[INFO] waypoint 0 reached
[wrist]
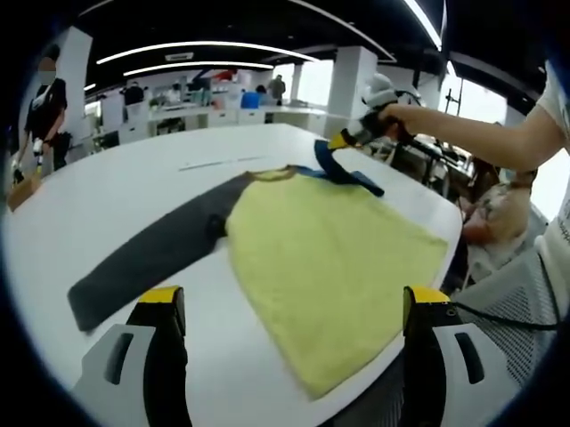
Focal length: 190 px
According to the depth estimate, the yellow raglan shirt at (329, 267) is 0.241 m from the camera.
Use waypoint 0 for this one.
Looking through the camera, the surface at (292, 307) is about 0.186 m away.
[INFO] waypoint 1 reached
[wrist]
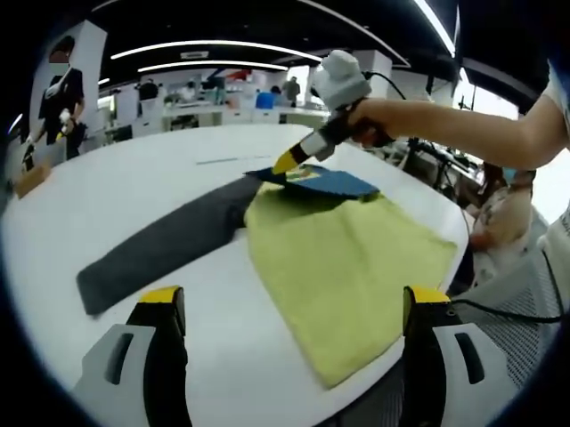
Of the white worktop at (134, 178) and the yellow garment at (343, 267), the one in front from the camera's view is the yellow garment.
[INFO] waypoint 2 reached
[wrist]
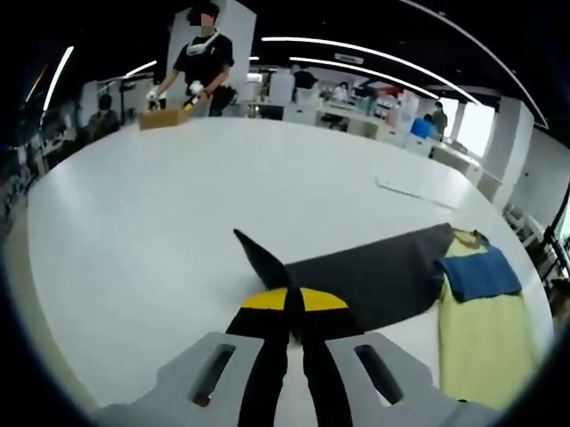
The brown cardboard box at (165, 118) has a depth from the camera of 0.760 m.
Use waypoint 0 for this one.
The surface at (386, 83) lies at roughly 0.276 m from the camera.
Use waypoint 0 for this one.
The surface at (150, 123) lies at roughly 1.754 m from the camera.
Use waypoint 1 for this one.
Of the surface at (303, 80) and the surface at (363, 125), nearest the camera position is the surface at (363, 125).
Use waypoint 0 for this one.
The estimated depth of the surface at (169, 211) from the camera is 0.292 m.
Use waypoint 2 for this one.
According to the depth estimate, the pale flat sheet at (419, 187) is 0.468 m from the camera.
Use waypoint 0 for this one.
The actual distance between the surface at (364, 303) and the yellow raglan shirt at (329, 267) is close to 0.068 m.
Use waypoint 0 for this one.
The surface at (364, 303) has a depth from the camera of 0.197 m.
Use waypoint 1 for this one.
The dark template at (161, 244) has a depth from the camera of 0.217 m.
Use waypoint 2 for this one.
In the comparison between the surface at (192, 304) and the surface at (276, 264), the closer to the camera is the surface at (276, 264).
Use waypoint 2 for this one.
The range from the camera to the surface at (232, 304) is 0.167 m.
